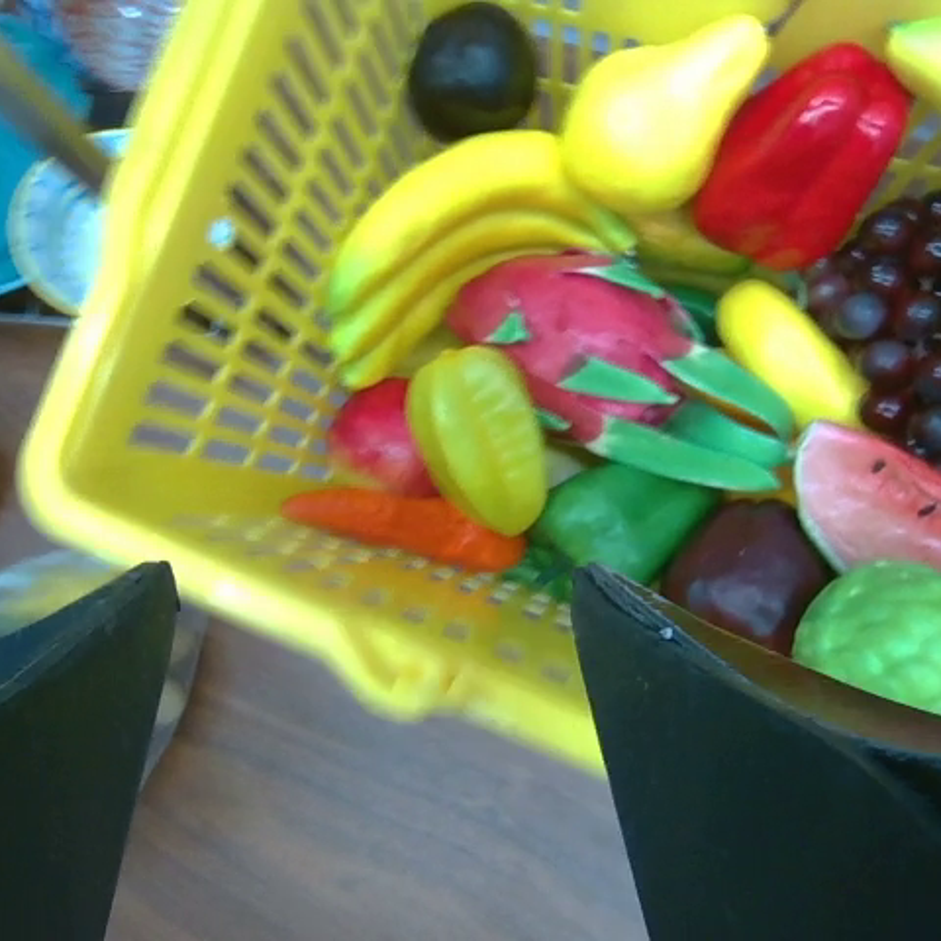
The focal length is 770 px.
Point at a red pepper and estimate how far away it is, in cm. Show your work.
Position in the image: (806, 148)
Edge pixels: (735, 114), (871, 193)
Apparent size = √((871 - 735)² + (193 - 114)²) = 157 px
True size ≈ 6.6 cm
Depth = focal length × true size / apparent size = 770 × 6.6 / 157 = 32.4 cm
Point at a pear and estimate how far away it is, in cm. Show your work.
Position in the image: (649, 112)
Edge pixels: (595, 67), (722, 133)
Apparent size = √((722 - 595)² + (133 - 67)²) = 143 px
True size ≈ 6.3 cm
Depth = focal length × true size / apparent size = 770 × 6.3 / 143 = 33.9 cm
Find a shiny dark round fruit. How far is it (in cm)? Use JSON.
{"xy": [938, 430], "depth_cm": 30.7}
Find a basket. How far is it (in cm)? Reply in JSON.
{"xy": [302, 67], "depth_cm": 30.4}
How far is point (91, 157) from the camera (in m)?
0.290
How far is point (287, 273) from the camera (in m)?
0.337
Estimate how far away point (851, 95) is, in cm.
29.8
